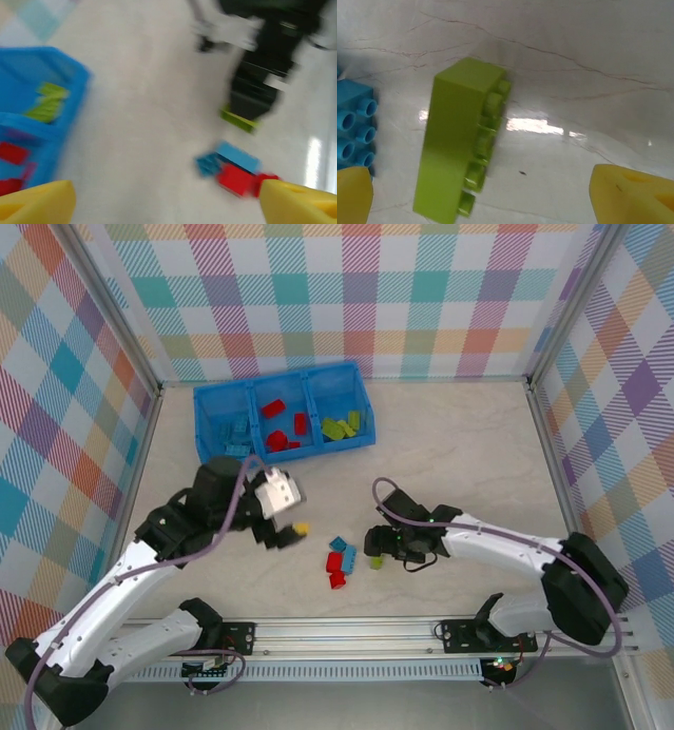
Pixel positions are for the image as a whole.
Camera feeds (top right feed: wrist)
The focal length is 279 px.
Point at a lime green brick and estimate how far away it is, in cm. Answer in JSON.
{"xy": [461, 141], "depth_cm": 10.0}
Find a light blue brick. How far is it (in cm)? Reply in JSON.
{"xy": [337, 127], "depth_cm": 12.4}
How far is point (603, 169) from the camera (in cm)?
8.5
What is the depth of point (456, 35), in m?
0.124
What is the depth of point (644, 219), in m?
0.065
